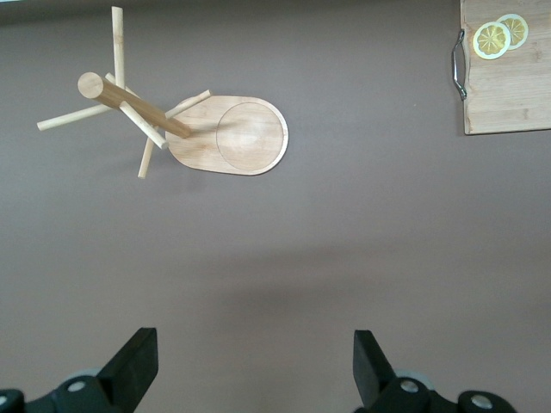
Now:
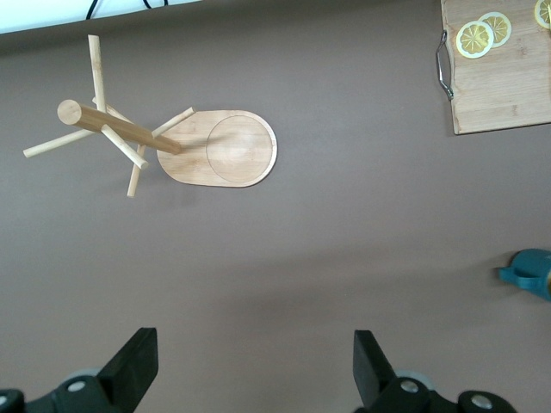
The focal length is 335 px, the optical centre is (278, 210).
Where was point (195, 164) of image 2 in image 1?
[204, 149]
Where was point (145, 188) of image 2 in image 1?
[151, 171]
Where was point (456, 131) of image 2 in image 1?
[467, 131]
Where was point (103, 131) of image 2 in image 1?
[122, 107]
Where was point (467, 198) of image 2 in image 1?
[472, 198]
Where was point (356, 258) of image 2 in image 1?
[361, 252]
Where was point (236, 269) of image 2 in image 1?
[239, 258]
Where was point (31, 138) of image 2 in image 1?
[35, 113]
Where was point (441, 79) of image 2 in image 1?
[455, 78]
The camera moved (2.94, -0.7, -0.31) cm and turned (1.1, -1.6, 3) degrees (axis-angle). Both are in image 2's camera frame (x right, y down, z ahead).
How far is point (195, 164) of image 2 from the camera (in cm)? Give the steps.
In image 1: (204, 149)
Lens distortion: small
With the camera's turn undone = (204, 149) rotated by (-1.1, 1.6, -3) degrees = (211, 160)
Disparity in x = 211 - 195 = 16 px
Pixels from centre = 211 - 278 = -67 px
Depth = (focal length * move right - pixels from centre * move ahead) / disparity = (335 * 2.94 - (-67) * (-0.31)) / 16 = (984.9 - 20.77) / 16 = 964.13 / 16 = 60.3 cm
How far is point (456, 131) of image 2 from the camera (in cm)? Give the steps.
In image 1: (467, 131)
Lens distortion: small
With the camera's turn undone = (467, 131) rotated by (-1.1, 1.6, -3) degrees = (474, 126)
Disparity in x = 474 - 456 = 18 px
Pixels from centre = 474 - 278 = 196 px
Depth = (focal length * move right - pixels from centre * move ahead) / disparity = (335 * 2.94 - 196 * (-0.31)) / 18 = (984.9 - (-60.76)) / 18 = 1045.66 / 18 = 58.1 cm
